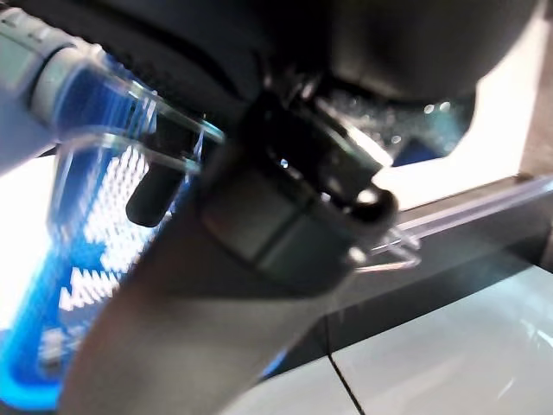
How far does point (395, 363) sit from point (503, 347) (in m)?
0.283

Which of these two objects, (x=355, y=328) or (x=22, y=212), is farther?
(x=355, y=328)

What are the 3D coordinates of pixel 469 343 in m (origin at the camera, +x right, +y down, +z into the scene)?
(0.505, 0.325, 0.679)

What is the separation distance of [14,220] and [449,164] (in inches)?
41.55

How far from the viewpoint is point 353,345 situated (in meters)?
0.721

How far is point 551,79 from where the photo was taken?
738 mm

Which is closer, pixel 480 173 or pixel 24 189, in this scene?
pixel 24 189

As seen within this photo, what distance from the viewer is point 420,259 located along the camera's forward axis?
0.677 meters

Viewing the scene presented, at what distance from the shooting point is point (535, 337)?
66.6 cm

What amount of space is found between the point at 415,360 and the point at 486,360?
0.167 metres

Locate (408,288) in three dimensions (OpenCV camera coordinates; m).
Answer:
(0.357, 0.187, 0.711)

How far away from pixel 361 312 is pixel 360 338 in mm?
99

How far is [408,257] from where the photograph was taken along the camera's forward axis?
658 mm

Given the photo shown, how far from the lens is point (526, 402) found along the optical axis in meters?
0.548

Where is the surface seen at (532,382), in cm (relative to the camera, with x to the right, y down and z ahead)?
(58.6, 37.2, 57.8)

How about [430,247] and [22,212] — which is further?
[430,247]

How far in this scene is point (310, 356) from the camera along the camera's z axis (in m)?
0.695

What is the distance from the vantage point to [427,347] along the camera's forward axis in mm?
687

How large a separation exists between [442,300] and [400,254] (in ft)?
0.934

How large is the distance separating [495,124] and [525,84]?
5.52 inches

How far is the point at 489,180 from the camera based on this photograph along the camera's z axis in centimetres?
85.4
